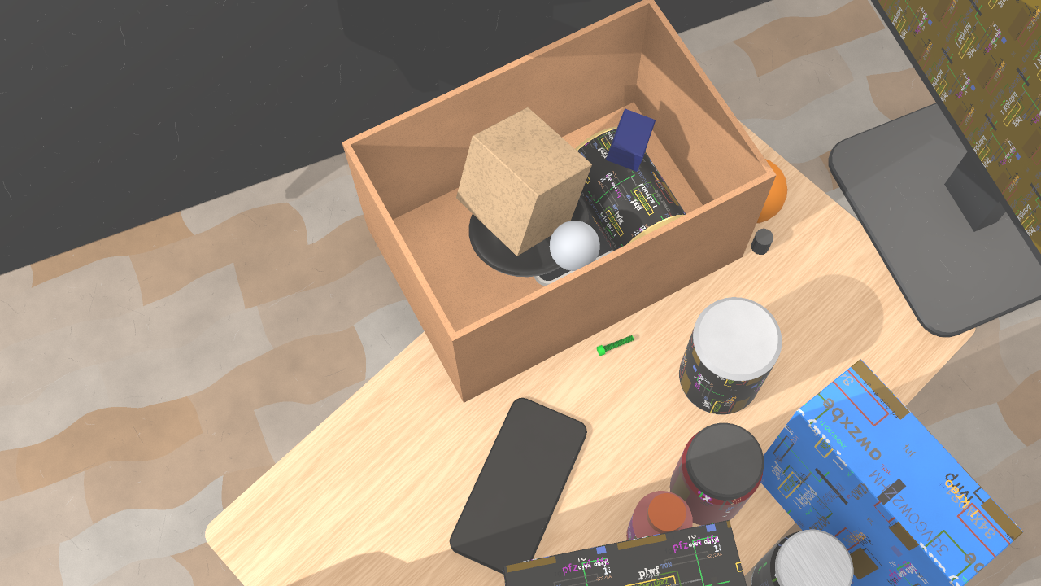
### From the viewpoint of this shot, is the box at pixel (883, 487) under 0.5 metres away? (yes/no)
no

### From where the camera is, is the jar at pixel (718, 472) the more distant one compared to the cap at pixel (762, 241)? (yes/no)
no

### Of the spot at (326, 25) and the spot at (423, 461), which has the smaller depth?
spot at (423, 461)

